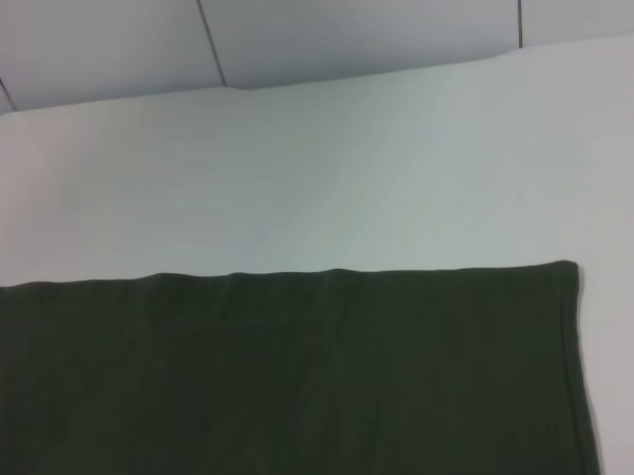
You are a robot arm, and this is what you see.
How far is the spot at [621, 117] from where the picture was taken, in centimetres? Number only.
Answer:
58.4
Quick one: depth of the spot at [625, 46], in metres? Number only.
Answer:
0.707
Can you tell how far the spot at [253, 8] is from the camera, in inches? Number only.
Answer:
32.1
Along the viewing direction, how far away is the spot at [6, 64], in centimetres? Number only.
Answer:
95.1
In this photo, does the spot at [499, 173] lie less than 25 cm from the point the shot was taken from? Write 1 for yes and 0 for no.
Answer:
0
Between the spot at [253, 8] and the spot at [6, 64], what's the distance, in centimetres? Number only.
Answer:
40.5
